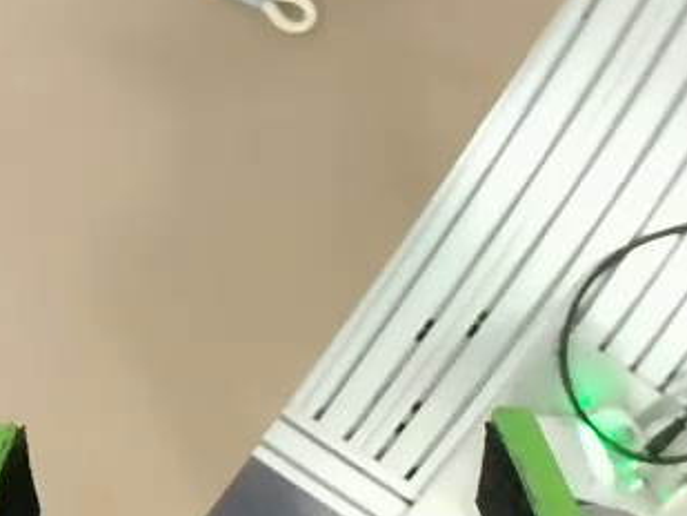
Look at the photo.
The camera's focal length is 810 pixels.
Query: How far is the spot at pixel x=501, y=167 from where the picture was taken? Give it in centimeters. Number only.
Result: 58.0
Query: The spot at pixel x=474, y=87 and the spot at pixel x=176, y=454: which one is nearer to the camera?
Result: spot at pixel x=474, y=87
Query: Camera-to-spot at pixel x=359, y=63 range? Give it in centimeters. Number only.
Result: 44.9
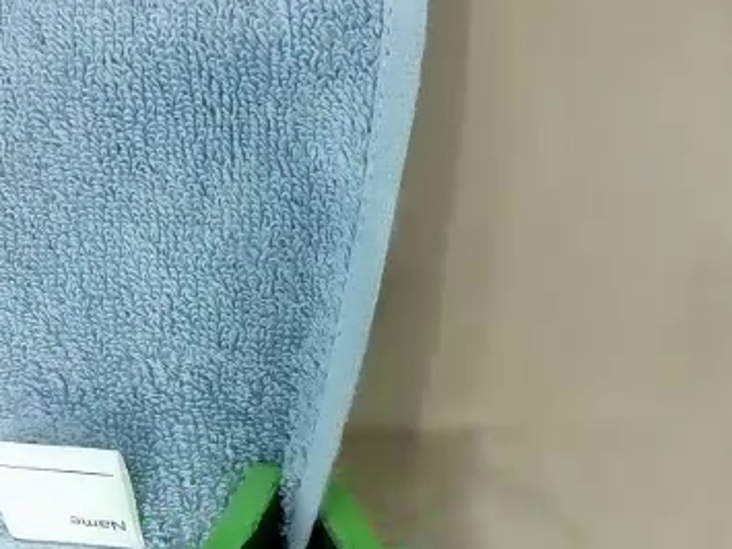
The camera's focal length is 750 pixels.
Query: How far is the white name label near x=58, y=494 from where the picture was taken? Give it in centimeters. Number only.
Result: 15.1
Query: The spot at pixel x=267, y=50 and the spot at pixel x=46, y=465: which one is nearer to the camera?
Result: spot at pixel x=267, y=50
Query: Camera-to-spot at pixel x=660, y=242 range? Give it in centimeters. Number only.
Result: 14.0
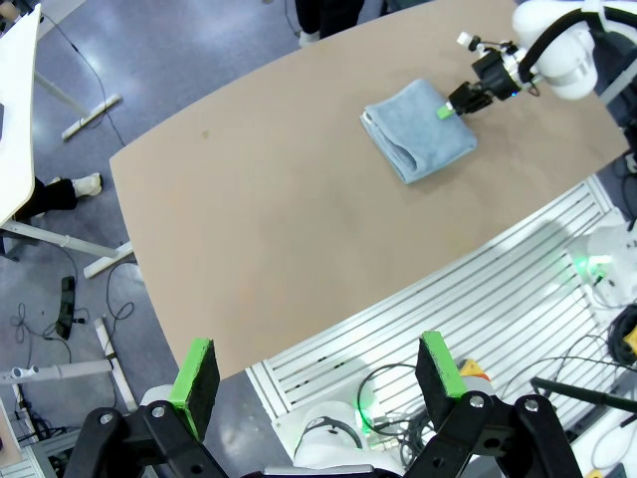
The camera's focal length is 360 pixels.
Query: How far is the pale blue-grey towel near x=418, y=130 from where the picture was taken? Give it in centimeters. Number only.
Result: 69.4
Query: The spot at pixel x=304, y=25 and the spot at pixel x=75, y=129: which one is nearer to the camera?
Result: spot at pixel x=304, y=25
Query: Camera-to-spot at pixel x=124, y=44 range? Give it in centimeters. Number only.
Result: 201.1
